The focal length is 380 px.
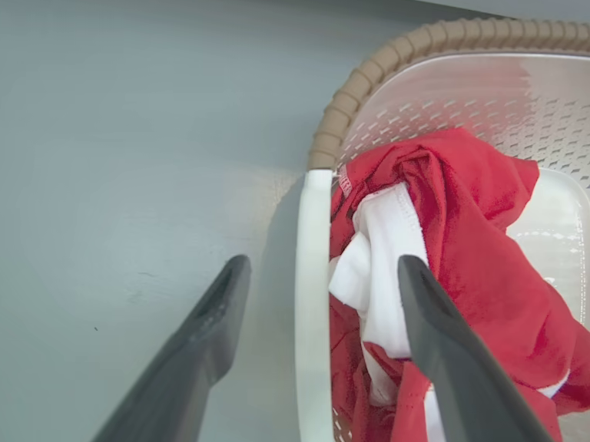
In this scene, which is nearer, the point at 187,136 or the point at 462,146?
the point at 462,146

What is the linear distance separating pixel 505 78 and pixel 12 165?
28.4 centimetres

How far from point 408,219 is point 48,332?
0.751ft

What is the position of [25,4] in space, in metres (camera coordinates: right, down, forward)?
(-0.172, -0.139, 0.254)

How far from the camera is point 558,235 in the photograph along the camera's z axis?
0.294 metres

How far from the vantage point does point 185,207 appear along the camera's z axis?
26.0 cm

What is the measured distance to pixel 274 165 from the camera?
0.882ft

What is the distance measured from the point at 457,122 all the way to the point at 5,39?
282 mm

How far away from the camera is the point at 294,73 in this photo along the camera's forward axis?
27.7 cm

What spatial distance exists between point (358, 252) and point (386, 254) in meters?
0.013

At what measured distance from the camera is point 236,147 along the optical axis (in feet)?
0.880

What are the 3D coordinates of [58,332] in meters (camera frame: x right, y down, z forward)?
(-0.149, 0.071, 0.237)

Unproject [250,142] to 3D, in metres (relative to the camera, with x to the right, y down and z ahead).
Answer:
(-0.030, -0.054, 0.270)

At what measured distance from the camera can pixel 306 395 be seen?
0.110m

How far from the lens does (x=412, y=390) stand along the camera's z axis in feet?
0.480

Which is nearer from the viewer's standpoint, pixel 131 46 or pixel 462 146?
pixel 462 146

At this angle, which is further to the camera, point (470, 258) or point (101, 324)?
point (101, 324)

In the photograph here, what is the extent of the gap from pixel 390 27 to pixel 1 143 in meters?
0.274

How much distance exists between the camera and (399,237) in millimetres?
173

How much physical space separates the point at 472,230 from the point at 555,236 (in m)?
0.185

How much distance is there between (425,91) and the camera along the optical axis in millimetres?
164
